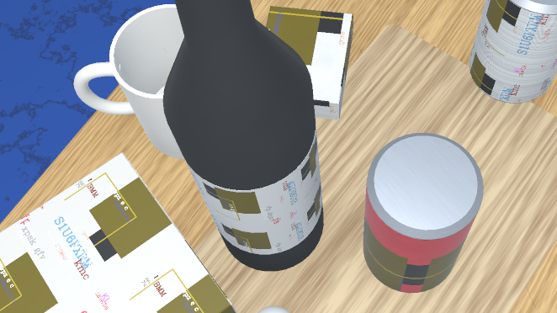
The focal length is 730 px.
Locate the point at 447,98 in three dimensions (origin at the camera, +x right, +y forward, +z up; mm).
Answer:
(133, 567, 46)

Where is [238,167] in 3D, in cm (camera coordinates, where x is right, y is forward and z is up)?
(-2.0, 35.9, -0.6)

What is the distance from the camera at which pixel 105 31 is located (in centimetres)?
179.1

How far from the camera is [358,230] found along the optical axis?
0.527m

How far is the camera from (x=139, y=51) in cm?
53.8

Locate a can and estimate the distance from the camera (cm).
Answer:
(531, 17), 46.0 cm

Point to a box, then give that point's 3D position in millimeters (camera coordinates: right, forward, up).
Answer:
(100, 279), at (-111, 461, -77)

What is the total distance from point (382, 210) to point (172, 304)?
0.474ft

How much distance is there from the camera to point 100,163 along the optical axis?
1.875 feet

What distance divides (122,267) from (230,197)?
4.30 inches

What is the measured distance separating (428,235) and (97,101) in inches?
10.98

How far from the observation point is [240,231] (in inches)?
17.66

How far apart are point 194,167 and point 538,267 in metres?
0.267

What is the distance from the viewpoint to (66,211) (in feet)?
1.585

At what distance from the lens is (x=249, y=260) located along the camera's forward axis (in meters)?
0.504

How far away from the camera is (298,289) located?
20.16 inches
